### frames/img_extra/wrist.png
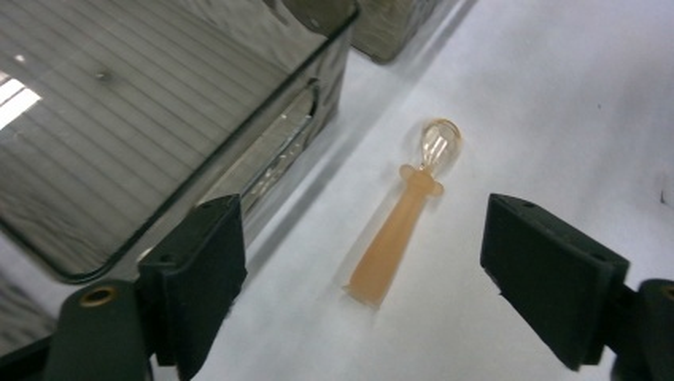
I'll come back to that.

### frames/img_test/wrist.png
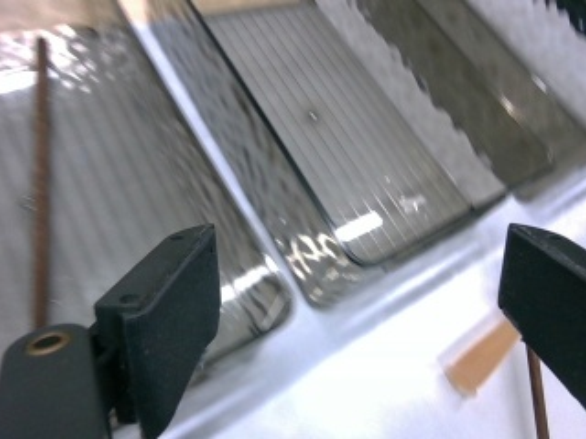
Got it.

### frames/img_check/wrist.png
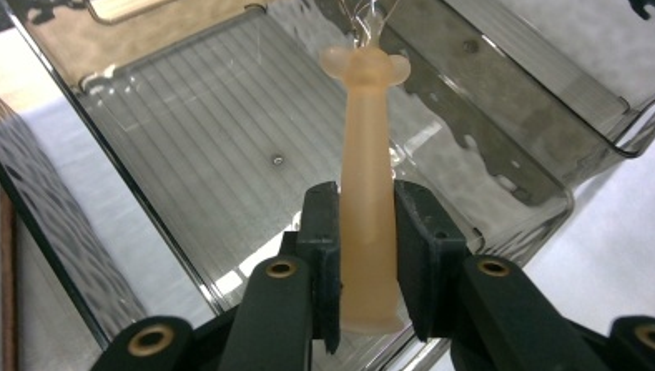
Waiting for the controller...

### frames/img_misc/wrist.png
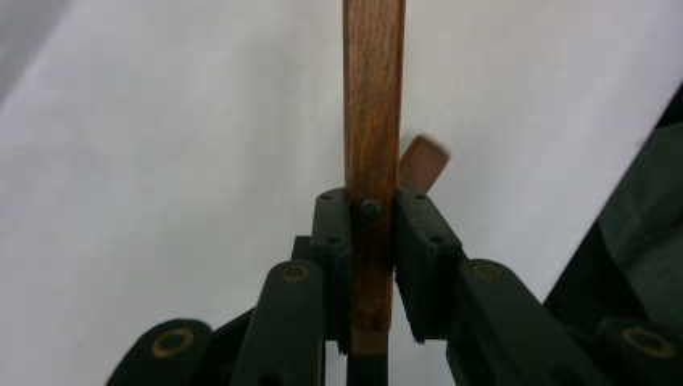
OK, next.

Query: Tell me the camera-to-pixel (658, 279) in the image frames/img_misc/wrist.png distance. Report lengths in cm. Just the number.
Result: 21.6
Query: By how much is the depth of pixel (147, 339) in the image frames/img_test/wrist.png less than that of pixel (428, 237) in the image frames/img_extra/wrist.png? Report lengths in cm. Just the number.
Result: 12.8
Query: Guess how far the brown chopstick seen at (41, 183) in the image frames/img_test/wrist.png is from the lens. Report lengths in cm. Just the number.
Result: 23.3
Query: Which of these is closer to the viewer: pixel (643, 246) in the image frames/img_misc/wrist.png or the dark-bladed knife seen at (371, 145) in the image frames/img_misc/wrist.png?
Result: dark-bladed knife seen at (371, 145) in the image frames/img_misc/wrist.png
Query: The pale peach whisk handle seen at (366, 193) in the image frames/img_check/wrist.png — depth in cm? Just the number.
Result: 8.3
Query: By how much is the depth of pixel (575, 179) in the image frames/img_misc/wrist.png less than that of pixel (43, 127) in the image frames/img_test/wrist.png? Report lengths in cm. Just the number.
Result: 9.2
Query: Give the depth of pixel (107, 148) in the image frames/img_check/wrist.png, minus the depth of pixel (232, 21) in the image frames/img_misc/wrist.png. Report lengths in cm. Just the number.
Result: 9.2
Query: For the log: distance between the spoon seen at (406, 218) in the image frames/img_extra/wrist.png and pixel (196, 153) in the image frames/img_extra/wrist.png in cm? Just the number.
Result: 12.5
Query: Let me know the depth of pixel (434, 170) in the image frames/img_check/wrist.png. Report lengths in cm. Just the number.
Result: 23.5
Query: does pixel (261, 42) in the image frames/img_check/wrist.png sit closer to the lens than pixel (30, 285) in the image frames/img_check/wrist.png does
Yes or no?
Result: No.
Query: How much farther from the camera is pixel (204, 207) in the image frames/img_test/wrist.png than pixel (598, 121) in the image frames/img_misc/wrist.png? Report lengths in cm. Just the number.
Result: 8.6
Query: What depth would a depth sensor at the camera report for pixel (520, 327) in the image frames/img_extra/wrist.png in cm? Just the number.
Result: 18.0
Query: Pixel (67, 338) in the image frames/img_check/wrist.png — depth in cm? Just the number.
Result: 18.2
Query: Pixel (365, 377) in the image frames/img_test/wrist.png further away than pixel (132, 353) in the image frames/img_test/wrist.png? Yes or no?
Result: Yes.
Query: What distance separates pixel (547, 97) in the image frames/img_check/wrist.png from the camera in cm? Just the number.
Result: 19.1
